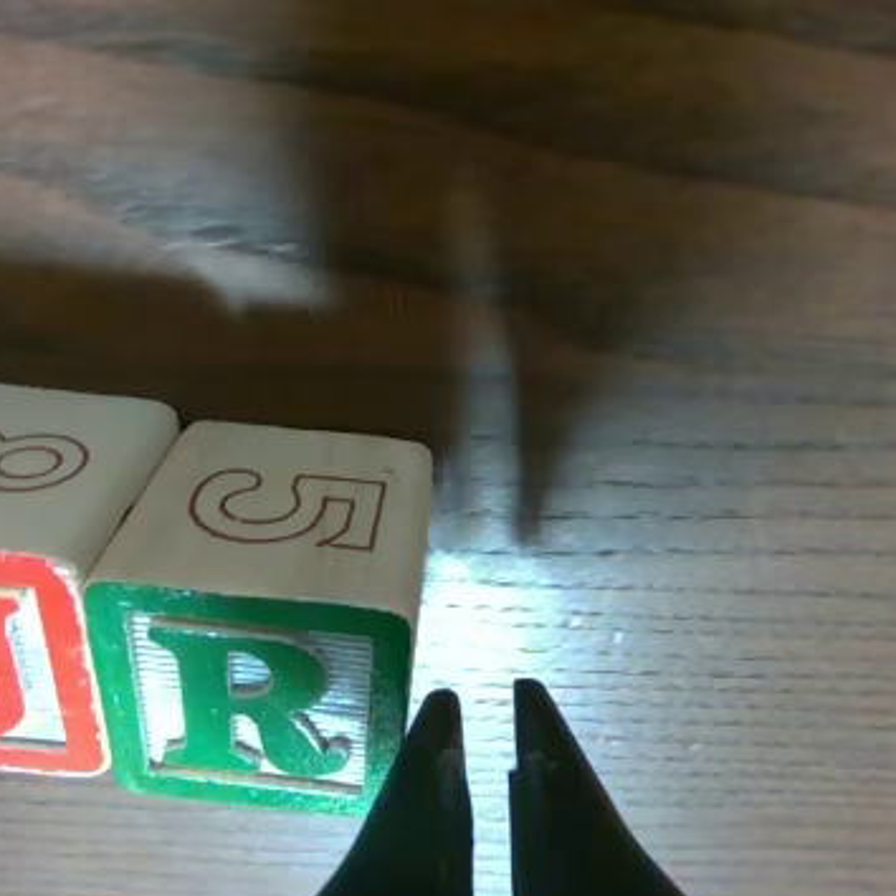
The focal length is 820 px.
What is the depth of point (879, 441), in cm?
9.8
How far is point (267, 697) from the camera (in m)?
0.08
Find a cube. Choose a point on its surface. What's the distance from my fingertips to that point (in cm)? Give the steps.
Where the fingertips would meet: pixel (461, 753), depth ≈ 9.5 cm
Cube: pixel (254, 585), depth ≈ 7.5 cm
Ahead = object depth - fingertip depth = 7.5 - 9.5 = -2.0 cm
Right of the fingertips ≈ -1.9 cm
Down from the fingertips ≈ -2.3 cm
Straight-line distance = √(ahead² + right² + down²) = √((-2.0)² + (-1.9)² + (-2.3)²) = 3.6 cm
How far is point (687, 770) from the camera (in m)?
0.13
